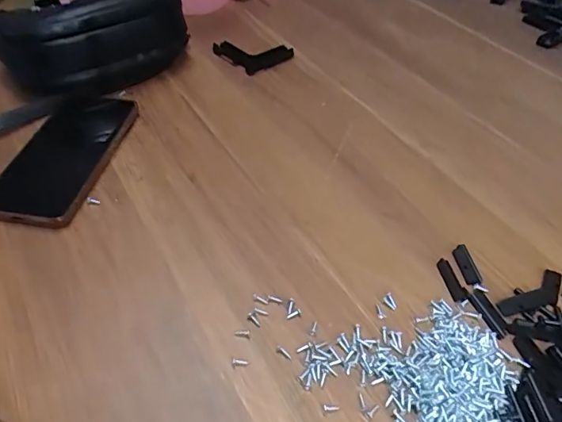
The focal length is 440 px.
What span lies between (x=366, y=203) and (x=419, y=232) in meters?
0.05

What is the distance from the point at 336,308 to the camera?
30.9cm

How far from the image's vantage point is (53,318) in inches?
11.52

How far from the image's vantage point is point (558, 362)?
0.942 feet

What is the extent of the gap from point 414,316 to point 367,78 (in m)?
0.33

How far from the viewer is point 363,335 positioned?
29.5 centimetres

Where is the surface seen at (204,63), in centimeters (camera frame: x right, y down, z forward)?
(-9.3, -17.9, 53.6)

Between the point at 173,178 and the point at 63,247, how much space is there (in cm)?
10.9

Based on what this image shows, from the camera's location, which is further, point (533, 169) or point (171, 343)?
point (533, 169)

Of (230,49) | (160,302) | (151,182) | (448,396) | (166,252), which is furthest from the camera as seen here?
(230,49)

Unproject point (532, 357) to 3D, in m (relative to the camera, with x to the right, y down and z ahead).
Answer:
(0.165, 0.096, 0.291)

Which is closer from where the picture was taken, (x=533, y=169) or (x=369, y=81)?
(x=533, y=169)

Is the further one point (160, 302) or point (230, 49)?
point (230, 49)

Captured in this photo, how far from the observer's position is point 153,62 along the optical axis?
0.49m

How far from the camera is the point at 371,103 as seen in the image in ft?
1.68

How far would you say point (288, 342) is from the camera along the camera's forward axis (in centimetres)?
29.0

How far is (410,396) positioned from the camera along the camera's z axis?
0.876 ft

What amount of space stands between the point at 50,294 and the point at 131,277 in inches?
2.13

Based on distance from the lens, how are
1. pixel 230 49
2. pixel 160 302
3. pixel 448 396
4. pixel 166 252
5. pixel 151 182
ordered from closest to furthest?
pixel 448 396, pixel 160 302, pixel 166 252, pixel 151 182, pixel 230 49

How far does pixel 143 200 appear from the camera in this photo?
0.37 metres

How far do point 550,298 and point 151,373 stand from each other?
28.4 centimetres

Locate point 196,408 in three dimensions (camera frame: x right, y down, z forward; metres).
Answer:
(-0.049, 0.116, 0.260)

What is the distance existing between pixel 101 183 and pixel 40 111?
0.14 meters
